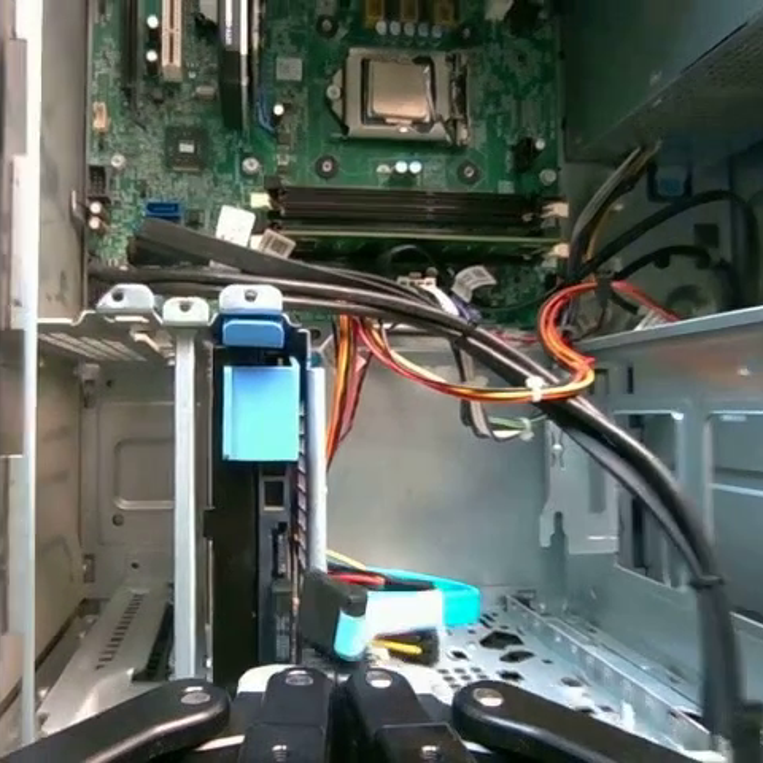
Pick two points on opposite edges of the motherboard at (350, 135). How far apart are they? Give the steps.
Physical size: about 24.4 cm
Edges: (89, 135), (558, 135)
Size in the image = 558 - 89 = 469 px
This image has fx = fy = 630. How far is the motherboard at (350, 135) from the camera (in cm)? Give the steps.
Depth = focal length * physical size / size in the image = 630 * 24.4 / 469 = 32.8 cm
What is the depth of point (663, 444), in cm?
25.5
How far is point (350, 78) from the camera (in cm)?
31.9
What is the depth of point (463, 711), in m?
0.102
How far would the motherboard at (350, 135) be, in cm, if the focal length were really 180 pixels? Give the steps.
Depth = focal length * physical size / size in the image = 180 * 24.4 / 469 = 9.4 cm
